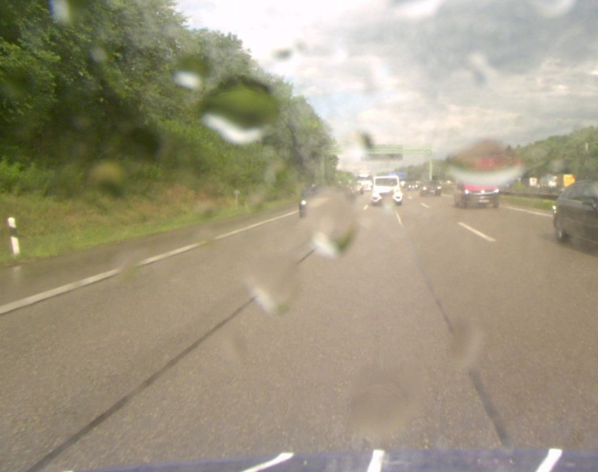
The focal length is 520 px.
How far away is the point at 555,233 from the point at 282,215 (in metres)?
18.1

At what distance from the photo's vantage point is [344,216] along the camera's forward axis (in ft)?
81.6

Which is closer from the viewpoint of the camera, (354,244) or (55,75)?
(354,244)

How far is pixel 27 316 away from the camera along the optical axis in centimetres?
792

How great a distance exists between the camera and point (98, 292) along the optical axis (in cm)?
937

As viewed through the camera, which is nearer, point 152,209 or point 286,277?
point 286,277

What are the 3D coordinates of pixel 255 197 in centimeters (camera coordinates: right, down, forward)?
(-328, -333, 4495)

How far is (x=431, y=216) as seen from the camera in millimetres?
22659

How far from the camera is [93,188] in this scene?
24.7 m

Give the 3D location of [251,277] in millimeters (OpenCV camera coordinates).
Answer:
(-757, 726, 9844)

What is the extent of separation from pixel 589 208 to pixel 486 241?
3.32 metres

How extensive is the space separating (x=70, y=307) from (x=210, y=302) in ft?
6.55

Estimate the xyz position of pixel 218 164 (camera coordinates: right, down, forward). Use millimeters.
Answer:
(-5821, -5627, 41620)

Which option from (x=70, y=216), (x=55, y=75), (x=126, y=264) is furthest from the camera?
(x=70, y=216)

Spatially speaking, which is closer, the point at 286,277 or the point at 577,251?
the point at 286,277

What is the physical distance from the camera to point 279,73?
77.4 m

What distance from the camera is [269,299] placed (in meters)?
7.91

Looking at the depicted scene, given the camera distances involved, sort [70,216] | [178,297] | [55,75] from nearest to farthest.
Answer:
[178,297] → [55,75] → [70,216]

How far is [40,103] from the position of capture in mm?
21706

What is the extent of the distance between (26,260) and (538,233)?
13262 millimetres

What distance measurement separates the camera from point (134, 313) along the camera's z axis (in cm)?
759

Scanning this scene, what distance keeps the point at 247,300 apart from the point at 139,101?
25116 mm

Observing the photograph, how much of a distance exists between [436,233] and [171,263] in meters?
7.88
